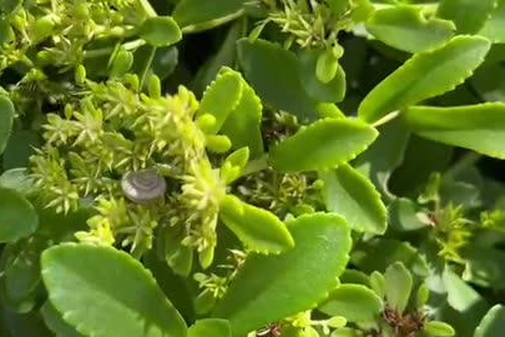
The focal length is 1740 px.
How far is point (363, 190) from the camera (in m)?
0.391
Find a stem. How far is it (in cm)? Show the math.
Pixel: (212, 23)
Endpoints: (182, 31), (243, 13)
Size in pixels = sqrt((243 - 182)**2 + (31 - 13)**2) = 64 px
Physical size ~ 1.5 cm
Depth = focal length * physical size / size in pixels = 1740 * 1.5 / 64 = 40.8 cm
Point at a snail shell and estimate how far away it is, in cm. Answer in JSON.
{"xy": [144, 186], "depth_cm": 37.2}
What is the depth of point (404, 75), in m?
0.397
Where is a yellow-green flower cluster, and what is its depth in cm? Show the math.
Pixel: (124, 149)
Endpoints: (46, 119), (216, 214)
Size in pixels = sqrt((216 - 46)**2 + (214 - 119)**2) = 195 px
Physical size ~ 4.2 cm
Depth = focal length * physical size / size in pixels = 1740 * 4.2 / 195 = 37.5 cm
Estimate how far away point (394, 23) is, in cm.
39.6
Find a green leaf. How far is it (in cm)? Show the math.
Pixel: (425, 76)
Endpoints: (358, 114), (488, 41)
Size in pixels = sqrt((488 - 358)**2 + (114 - 41)**2) = 149 px
Physical size ~ 3.4 cm
Depth = focal length * physical size / size in pixels = 1740 * 3.4 / 149 = 39.7 cm
